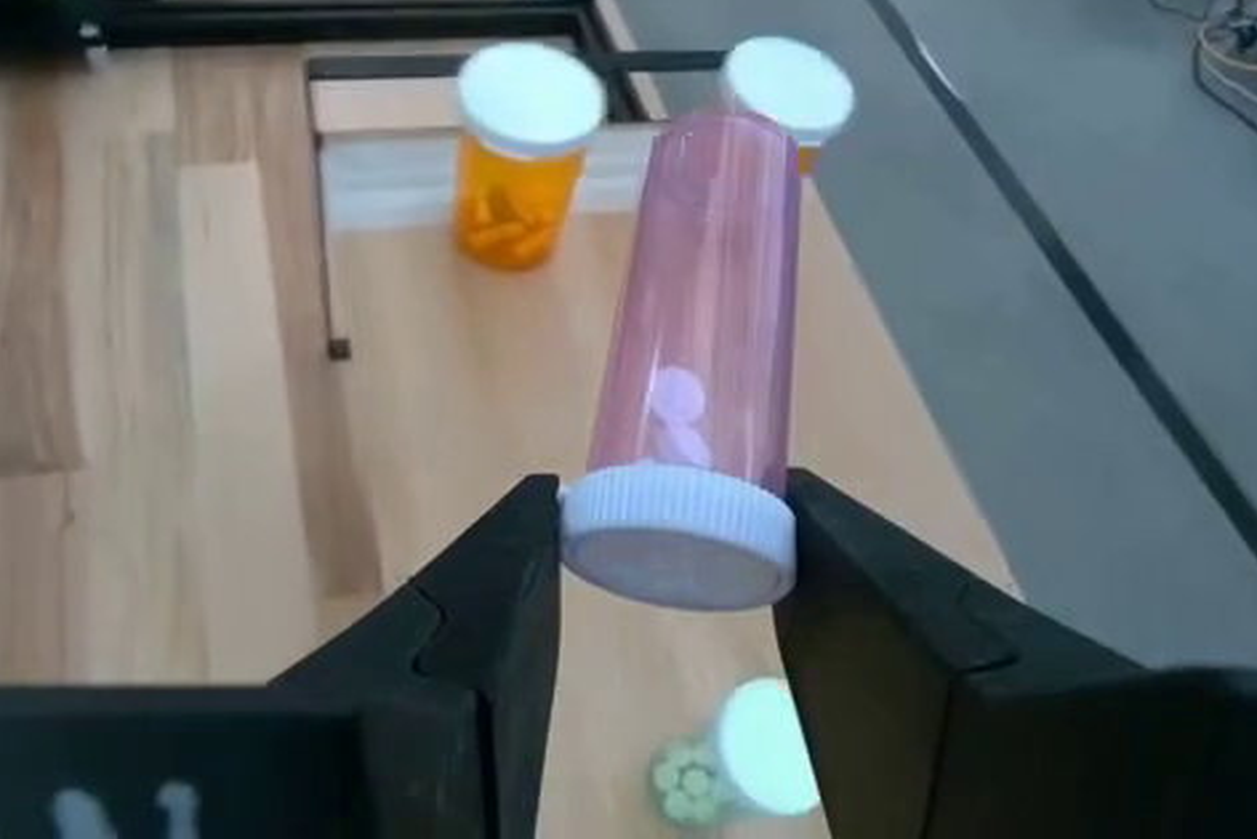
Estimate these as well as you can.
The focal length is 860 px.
A gripper closing on the white cap at column 531, row 97 needs an opening of about 0.045 metres.
Measured from the camera, the farther of the pink bottle and the white cap at column 531, row 97 is the white cap.
As the crow flies, the white cap at column 531, row 97 to the pink bottle at column 680, row 523 is 0.201 metres.
